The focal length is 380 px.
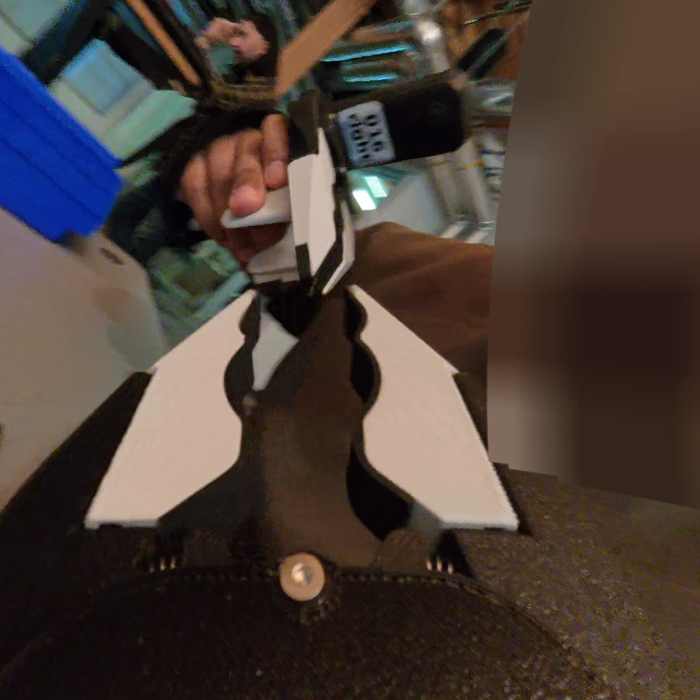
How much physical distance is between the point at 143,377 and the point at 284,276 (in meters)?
0.12

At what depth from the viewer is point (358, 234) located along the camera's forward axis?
0.44m

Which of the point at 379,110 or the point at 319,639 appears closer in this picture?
the point at 319,639

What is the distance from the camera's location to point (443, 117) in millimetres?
236

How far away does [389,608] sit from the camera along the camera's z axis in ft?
0.17

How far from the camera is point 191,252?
408.4cm

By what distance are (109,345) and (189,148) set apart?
0.18 meters

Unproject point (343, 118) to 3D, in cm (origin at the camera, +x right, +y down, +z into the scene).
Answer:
(-0.6, -15.6, 25.1)

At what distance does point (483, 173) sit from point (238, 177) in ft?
10.21

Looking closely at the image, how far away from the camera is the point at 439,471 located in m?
0.07

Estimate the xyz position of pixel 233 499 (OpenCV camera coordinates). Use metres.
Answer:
(-0.022, 0.027, 0.070)

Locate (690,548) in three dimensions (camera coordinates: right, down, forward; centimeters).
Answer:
(16.2, 9.5, 21.0)

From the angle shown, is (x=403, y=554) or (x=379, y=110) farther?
(x=379, y=110)

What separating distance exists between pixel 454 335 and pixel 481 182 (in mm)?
2980

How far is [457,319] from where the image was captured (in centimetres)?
33.3

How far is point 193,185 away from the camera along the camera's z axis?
234 mm

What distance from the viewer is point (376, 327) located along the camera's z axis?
0.11 meters

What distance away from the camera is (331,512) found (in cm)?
24.1

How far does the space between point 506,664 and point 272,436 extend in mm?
265

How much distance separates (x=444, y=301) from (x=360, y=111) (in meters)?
0.17
